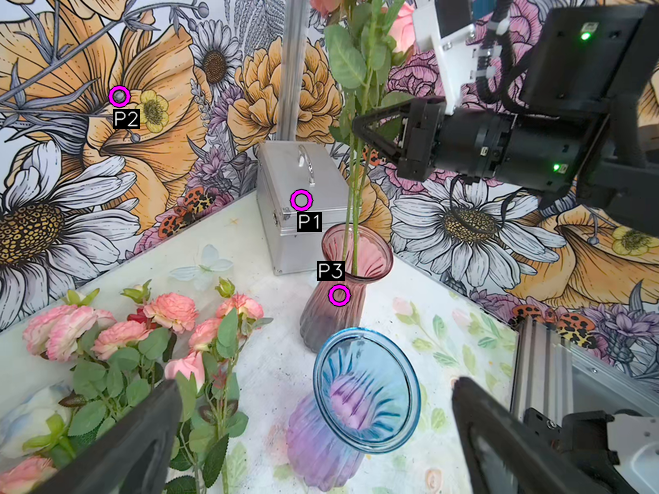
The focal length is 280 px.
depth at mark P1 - 51.2 cm.
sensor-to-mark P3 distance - 40.3 cm.
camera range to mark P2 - 40.3 cm.
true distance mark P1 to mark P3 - 19.5 cm.
